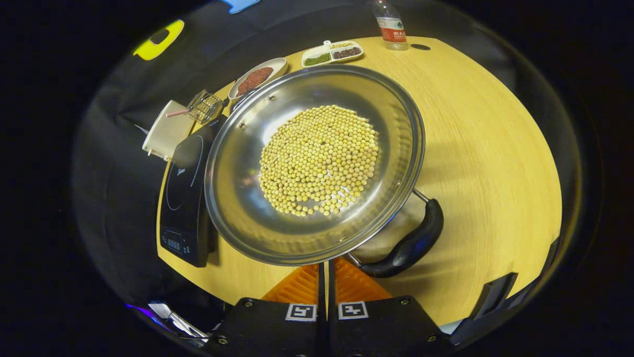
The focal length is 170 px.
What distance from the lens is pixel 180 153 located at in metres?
0.354

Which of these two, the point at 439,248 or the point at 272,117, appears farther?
the point at 272,117

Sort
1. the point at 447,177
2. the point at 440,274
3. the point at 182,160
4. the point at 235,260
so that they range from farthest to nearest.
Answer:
the point at 182,160
the point at 235,260
the point at 447,177
the point at 440,274

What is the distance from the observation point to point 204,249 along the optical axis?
232 mm

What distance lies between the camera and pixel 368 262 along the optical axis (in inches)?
6.45

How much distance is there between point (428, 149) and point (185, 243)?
0.436m

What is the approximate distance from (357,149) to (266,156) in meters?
0.132

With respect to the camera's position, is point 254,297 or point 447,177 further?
point 254,297

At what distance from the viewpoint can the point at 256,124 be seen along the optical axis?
0.814 feet

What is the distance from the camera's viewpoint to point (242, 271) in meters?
0.222

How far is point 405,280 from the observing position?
139mm

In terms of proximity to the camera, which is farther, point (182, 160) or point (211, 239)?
point (182, 160)

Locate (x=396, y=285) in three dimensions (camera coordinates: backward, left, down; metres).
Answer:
(-0.141, -0.090, 0.135)

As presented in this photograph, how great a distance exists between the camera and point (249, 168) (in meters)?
0.242

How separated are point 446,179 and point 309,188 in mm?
170

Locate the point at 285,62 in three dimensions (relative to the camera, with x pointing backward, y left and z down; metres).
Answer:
(-0.372, 0.092, -0.375)

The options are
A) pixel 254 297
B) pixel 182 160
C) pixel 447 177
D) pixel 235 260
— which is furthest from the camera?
pixel 182 160

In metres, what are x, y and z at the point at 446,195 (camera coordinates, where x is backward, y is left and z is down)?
(-0.157, -0.152, 0.020)

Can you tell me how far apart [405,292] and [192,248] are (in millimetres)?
336

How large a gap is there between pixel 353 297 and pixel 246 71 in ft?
2.546

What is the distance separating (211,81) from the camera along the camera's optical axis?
49.8 cm

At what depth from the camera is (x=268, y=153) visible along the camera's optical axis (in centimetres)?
24.4

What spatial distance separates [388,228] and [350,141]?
0.405ft
